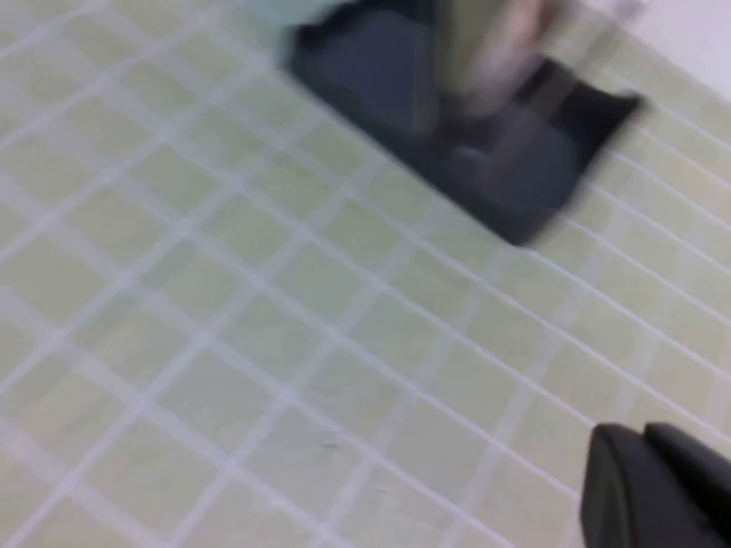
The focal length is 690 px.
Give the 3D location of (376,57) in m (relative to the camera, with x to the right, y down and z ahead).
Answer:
(0.008, -0.151, 0.453)

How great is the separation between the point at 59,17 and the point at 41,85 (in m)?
0.054

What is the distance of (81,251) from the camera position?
327 mm

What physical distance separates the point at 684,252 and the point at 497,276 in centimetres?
13.8

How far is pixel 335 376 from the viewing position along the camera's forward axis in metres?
0.329

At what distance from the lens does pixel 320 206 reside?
1.246 ft

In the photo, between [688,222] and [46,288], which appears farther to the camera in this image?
[688,222]

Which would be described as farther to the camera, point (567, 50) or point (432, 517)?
point (567, 50)

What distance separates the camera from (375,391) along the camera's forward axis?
0.331m

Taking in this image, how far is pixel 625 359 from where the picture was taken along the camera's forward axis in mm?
382

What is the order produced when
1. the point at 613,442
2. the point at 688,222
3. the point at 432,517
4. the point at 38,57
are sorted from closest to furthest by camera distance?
1. the point at 613,442
2. the point at 432,517
3. the point at 38,57
4. the point at 688,222

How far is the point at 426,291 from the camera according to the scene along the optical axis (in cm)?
36.9

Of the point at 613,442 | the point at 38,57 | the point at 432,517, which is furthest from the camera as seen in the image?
the point at 38,57

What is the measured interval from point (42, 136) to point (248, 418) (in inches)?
7.12

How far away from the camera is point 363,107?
41.2 centimetres

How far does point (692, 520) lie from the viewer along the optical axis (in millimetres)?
86

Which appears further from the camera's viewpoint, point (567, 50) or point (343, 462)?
point (567, 50)

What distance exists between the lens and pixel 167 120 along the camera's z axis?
381 mm

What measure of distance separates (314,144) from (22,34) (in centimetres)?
17.0

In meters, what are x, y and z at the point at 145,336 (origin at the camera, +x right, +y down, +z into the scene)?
(-0.098, 0.021, 0.315)

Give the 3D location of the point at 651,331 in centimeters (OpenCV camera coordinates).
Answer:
(16.4, 2.4, 39.8)

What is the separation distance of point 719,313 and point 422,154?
20.3 centimetres

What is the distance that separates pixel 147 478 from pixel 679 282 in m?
0.323
